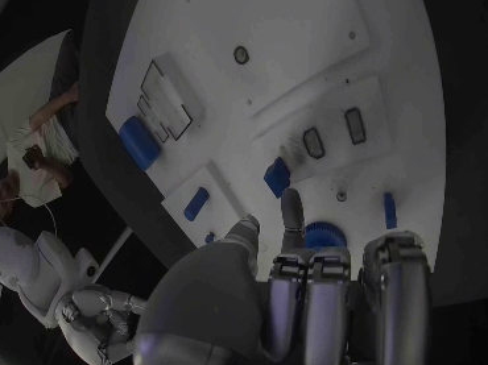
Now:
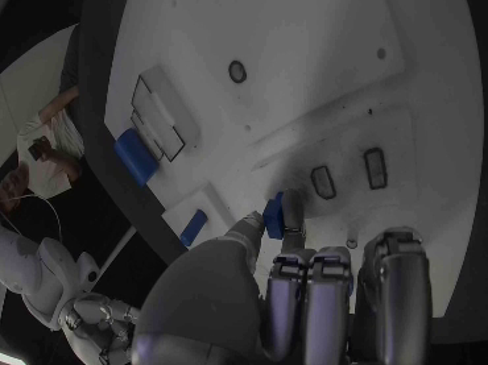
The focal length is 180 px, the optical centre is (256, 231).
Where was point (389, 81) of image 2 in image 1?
[361, 56]
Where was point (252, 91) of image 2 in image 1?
[254, 70]
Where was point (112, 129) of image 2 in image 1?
[114, 121]
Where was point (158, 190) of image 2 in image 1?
[160, 176]
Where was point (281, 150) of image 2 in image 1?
[277, 121]
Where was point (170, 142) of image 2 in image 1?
[176, 123]
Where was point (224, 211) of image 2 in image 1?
[225, 187]
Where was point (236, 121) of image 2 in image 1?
[239, 97]
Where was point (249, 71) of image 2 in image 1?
[252, 54]
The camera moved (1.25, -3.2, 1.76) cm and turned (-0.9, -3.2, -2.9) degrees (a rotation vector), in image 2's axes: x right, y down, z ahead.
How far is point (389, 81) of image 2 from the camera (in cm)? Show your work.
Match in image 1: (361, 56)
Lens distortion: too large to triangulate
Depth by eye ≈ 6.7 cm
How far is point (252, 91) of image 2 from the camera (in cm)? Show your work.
Match in image 1: (254, 70)
Lens distortion: too large to triangulate
Depth by eye ≈ 10.2 cm
